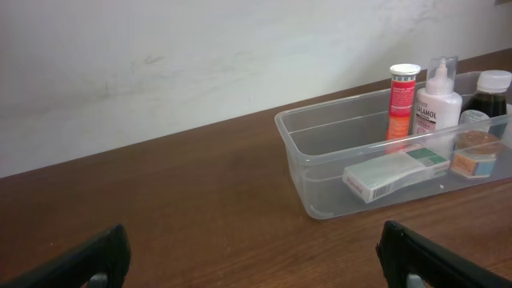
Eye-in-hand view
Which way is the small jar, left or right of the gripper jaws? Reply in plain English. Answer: For alignment with the small jar, the direction of travel is right.
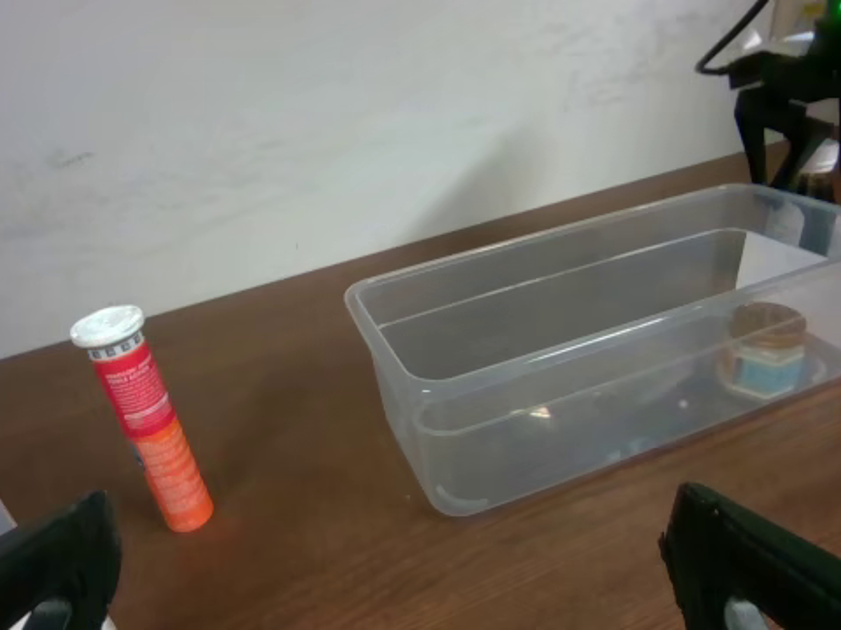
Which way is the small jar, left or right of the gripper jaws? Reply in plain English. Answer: For alignment with the small jar, the direction of travel is right.
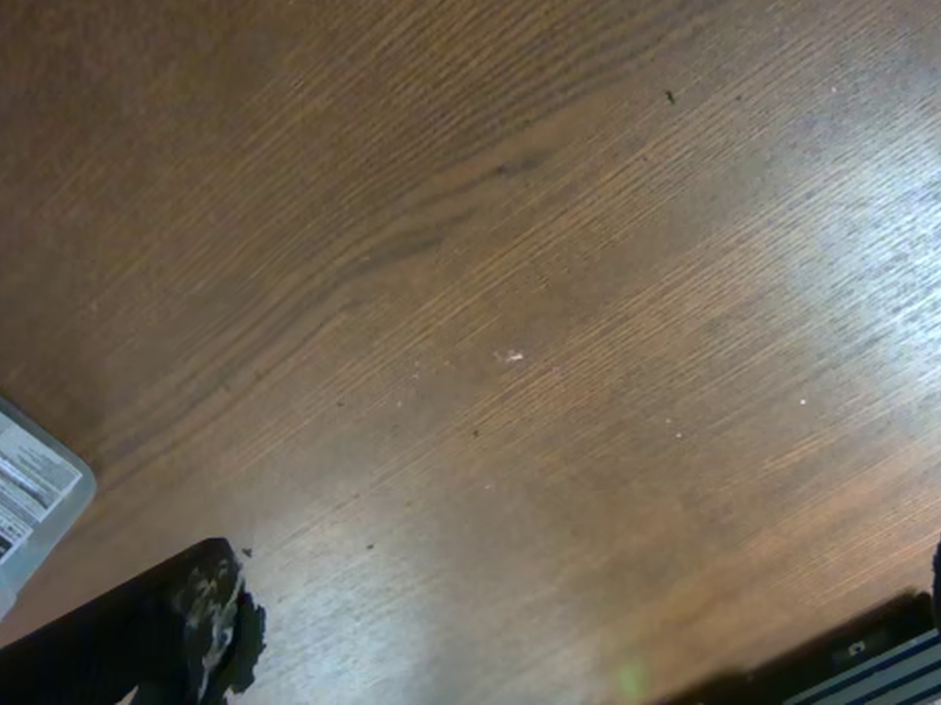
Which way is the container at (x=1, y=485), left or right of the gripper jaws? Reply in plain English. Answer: For alignment with the container, the direction of travel is left.
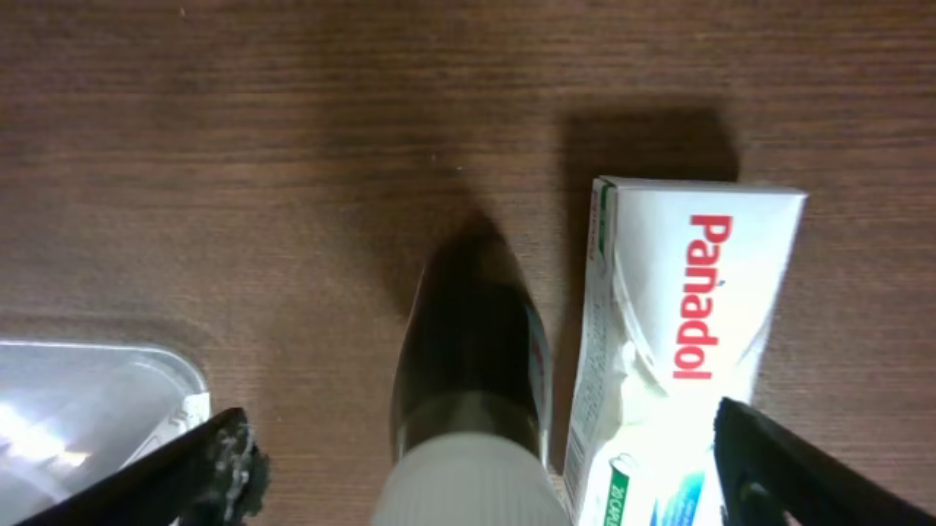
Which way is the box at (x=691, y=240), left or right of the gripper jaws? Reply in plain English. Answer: For alignment with the box, the direction of travel is right.
